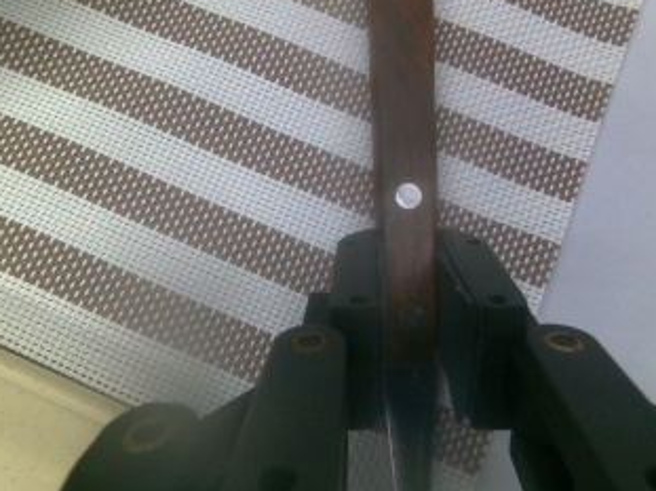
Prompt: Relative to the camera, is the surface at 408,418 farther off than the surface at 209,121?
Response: No.

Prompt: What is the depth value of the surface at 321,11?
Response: 11.6 cm.

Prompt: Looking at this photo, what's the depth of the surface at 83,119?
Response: 11.5 cm.

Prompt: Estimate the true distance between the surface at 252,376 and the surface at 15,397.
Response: 5.0 cm.

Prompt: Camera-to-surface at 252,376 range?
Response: 10.5 cm.

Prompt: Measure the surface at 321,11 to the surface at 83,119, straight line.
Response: 6.4 cm.

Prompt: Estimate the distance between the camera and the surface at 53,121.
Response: 11.5 cm.

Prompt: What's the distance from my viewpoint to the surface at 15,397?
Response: 10.4 cm.

